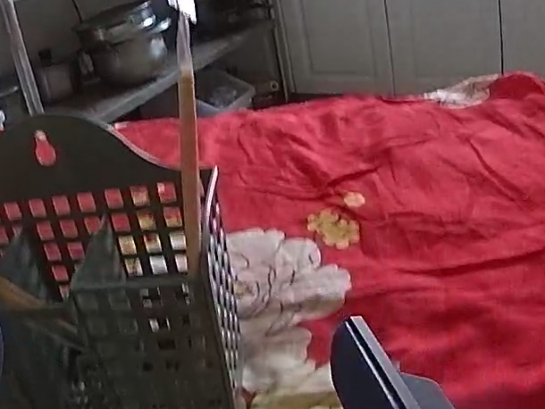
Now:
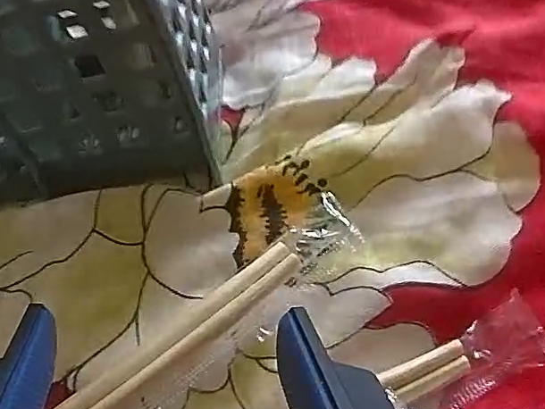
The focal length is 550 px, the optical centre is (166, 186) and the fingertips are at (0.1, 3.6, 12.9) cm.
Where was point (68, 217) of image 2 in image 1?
out of view
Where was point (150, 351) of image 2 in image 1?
out of view
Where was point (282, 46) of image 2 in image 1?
[285, 351]
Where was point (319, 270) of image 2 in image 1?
out of view
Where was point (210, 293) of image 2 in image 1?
out of view
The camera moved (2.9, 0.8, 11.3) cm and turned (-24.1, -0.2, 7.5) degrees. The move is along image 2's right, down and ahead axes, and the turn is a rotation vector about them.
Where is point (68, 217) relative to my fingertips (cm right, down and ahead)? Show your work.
In image 1: out of view, so can't triangulate
Estimated depth ≈ 17.7 cm
Right of the camera = (x - centre x) * depth / focal length = (68 - 166) * 17.7 / 550 = -3.2 cm
Down from the camera = (y - centre y) * depth / focal length = (217 - 186) * 17.7 / 550 = 1.0 cm
From the fingertips = (right, down, depth) - fingertips = (-3.2, 1.0, 17.7) - (0.1, 3.6, 12.9) = (-3.3, -2.6, 4.8) cm
Between the fingers? no
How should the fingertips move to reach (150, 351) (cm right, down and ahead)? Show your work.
In image 1: out of view, so can't triangulate
Estimated depth ≈ 14.2 cm
Right of the camera = (x - centre x) * depth / focal length = (150 - 166) * 14.2 / 550 = -0.4 cm
Down from the camera = (y - centre y) * depth / focal length = (351 - 186) * 14.2 / 550 = 4.3 cm
From the fingertips = (right, down, depth) - fingertips = (-0.4, 4.3, 14.2) - (0.1, 3.6, 12.9) = (-0.5, 0.7, 1.3) cm
Between the fingers? maybe
